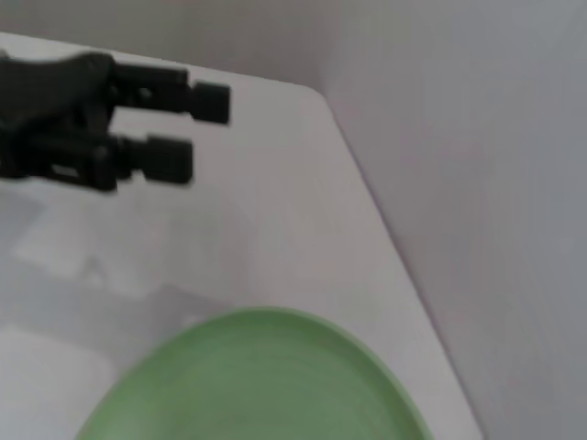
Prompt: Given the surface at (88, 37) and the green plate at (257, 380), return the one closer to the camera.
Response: green plate at (257, 380)

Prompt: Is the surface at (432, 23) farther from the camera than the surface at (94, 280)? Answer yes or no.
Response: yes

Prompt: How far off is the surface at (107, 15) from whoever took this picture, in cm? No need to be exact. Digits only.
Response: 81

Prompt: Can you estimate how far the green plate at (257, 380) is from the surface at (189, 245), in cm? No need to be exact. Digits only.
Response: 18

